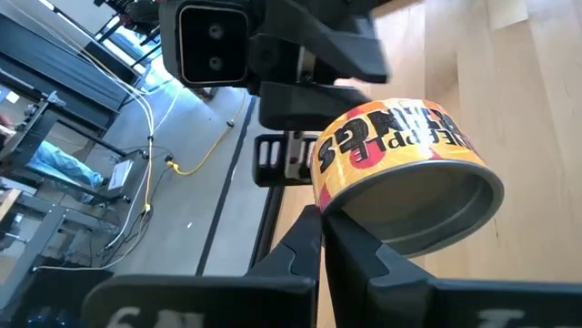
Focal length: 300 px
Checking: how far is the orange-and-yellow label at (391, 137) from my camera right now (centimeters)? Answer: That's 10.0 centimeters.
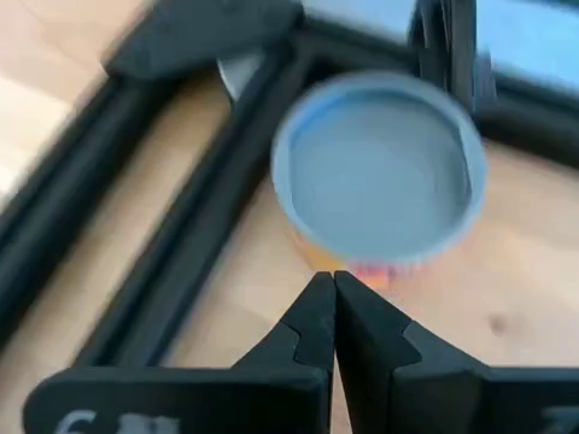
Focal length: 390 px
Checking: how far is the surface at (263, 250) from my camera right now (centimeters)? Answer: That's 14.6 centimeters.
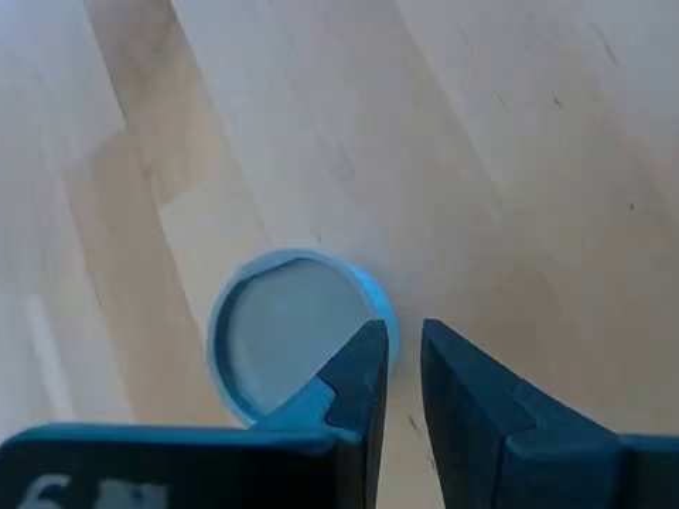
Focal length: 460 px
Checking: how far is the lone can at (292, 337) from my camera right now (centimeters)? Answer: That's 15.9 centimeters.
